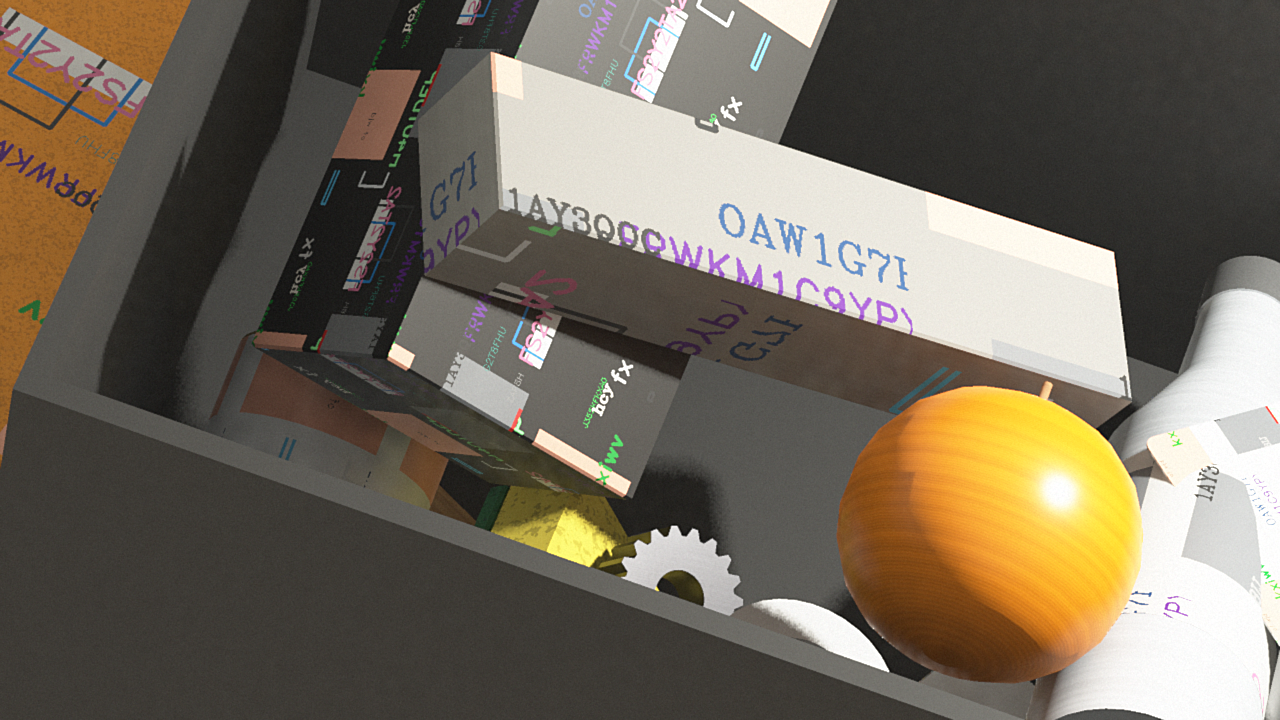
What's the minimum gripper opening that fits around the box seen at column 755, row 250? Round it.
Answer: Roughly 6 cm
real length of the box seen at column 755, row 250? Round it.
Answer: Roughly 21 cm
